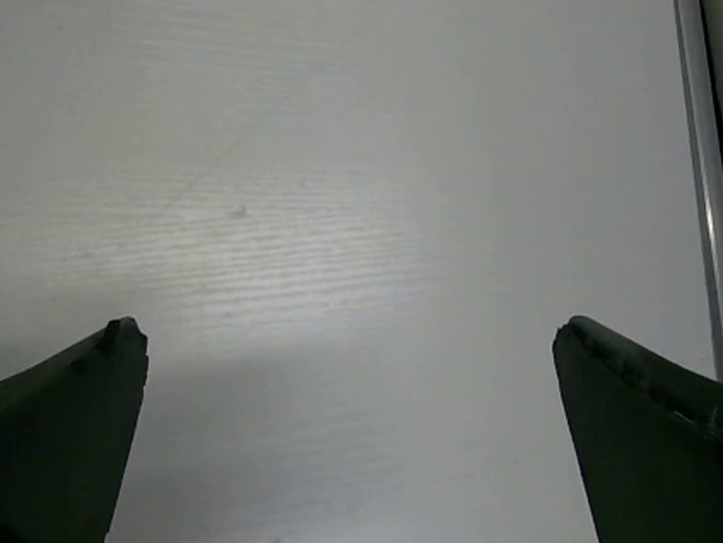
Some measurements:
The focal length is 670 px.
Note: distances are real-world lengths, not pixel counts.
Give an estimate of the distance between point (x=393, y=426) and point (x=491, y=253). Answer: 9.1 cm
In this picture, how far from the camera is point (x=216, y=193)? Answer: 27.4 cm
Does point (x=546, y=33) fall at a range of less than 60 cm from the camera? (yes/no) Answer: yes
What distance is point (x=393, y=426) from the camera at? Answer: 29.6 cm
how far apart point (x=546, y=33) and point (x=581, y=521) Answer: 23.8 cm
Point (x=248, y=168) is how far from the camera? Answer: 27.9 cm
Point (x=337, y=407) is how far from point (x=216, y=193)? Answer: 10.3 cm
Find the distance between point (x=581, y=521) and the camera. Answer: 32.6 cm
